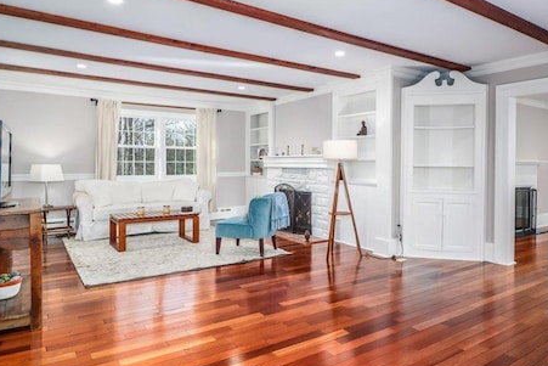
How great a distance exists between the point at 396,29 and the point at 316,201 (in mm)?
3563

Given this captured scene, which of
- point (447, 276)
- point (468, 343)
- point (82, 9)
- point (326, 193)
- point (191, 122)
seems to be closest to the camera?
point (468, 343)

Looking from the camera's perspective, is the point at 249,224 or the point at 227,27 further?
the point at 249,224

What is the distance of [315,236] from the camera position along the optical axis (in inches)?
266

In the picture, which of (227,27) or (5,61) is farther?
(5,61)

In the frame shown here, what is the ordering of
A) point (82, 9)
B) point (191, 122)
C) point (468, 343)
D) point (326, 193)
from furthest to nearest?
point (191, 122), point (326, 193), point (82, 9), point (468, 343)

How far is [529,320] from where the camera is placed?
3.05 metres

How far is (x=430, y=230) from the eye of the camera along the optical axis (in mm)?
5229

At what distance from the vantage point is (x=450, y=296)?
366 cm

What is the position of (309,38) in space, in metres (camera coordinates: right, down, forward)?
(0.37, -1.49, 4.13)

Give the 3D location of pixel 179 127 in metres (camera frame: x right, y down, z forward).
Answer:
(-1.90, -1.15, 8.51)

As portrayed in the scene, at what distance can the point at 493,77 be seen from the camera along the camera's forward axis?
4.89 m

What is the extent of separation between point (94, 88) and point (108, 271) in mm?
3984

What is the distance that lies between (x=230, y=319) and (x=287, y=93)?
5.01m

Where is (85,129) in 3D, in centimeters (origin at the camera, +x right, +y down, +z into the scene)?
(-330, -96, 757)

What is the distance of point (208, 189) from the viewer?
861 cm

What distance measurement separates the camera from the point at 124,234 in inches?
222

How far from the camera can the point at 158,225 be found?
22.8 feet

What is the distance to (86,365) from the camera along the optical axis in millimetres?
2608

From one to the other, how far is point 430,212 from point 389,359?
10.2 ft

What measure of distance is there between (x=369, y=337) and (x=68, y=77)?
5.81 m

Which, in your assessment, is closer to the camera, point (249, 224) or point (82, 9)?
point (82, 9)

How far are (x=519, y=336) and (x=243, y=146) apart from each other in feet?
23.2
